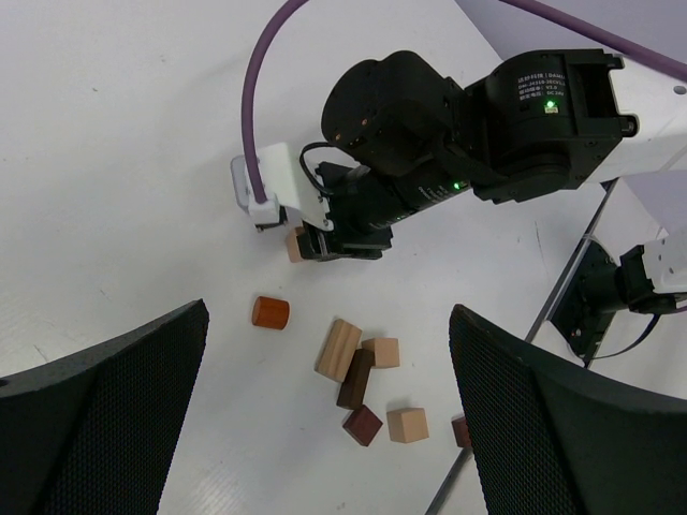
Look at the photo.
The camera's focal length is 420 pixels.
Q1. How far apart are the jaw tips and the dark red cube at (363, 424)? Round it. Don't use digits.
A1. thirty-one centimetres

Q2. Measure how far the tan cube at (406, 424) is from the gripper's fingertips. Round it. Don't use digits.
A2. thirty-three centimetres

